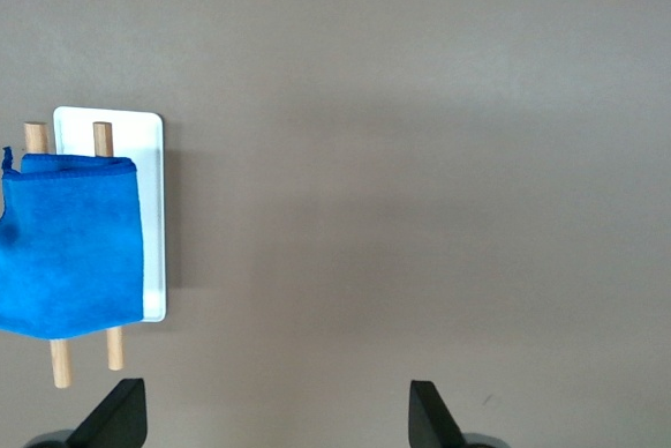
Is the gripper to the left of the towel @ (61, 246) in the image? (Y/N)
N
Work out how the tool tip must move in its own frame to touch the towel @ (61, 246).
left: 18.4 centimeters, up: 3.9 centimeters and forward: 19.3 centimeters
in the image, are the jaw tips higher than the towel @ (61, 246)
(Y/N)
N
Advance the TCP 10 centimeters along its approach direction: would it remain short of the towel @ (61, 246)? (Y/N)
Y
